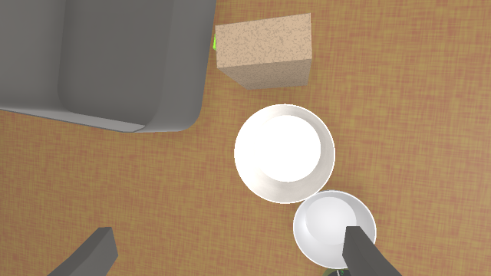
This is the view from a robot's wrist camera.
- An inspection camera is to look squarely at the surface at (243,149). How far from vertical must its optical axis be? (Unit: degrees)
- 84 degrees.
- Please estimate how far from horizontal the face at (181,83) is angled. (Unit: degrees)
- 90 degrees.
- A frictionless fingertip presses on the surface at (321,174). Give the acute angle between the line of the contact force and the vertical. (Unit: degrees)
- 84 degrees.
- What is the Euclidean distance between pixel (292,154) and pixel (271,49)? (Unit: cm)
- 17.4 centimeters.
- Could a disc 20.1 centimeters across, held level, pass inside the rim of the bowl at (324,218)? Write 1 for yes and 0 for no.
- 0
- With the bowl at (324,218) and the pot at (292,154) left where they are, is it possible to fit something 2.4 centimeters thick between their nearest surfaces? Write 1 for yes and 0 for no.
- 0
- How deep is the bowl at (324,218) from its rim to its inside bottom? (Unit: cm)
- 3.1 centimeters.
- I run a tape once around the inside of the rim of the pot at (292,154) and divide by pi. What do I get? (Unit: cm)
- 11.0 centimeters.
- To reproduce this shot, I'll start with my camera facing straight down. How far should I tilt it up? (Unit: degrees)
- 12 degrees.
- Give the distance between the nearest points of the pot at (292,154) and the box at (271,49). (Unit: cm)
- 3.1 centimeters.
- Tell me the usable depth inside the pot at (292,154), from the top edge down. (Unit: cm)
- 7.4 centimeters.
